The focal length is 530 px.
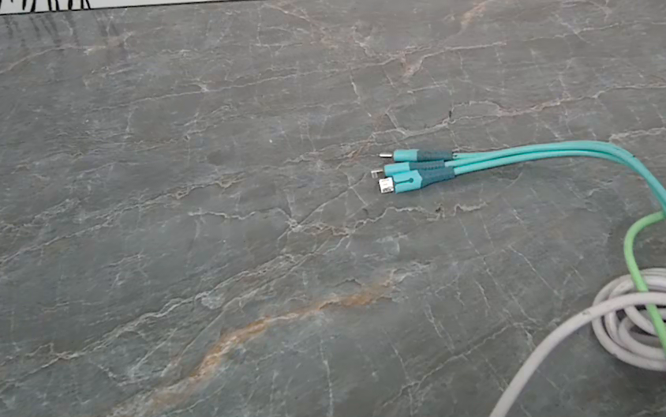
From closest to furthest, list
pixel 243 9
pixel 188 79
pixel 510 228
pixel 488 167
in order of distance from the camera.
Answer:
pixel 510 228
pixel 488 167
pixel 188 79
pixel 243 9

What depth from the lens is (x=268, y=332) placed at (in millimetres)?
239

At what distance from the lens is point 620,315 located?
0.199 m

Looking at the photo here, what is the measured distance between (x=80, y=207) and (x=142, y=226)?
4.2 cm

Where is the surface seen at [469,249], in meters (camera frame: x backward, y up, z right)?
(-0.240, -0.018, 0.064)

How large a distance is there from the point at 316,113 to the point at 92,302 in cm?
14.4

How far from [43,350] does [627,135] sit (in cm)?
29.0

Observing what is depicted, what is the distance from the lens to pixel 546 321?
20.9 cm

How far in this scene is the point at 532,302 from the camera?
0.706 ft

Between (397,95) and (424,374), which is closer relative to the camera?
(424,374)

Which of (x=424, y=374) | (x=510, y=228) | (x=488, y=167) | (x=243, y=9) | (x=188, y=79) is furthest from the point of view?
(x=243, y=9)

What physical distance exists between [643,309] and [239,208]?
19.7 centimetres

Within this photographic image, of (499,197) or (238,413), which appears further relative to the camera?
(499,197)

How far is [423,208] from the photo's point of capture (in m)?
0.262

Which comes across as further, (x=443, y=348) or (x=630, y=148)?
(x=630, y=148)

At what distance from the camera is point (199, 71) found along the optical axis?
38.7cm

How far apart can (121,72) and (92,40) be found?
6.0cm

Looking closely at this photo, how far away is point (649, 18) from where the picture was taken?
0.326m

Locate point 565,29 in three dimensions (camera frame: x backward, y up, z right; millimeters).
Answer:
(-336, 117, 162)

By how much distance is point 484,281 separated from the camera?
22.8cm

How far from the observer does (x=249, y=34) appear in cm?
40.8

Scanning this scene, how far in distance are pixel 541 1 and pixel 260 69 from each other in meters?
0.211

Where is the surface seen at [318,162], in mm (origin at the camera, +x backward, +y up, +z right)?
(-301, 25, -5)
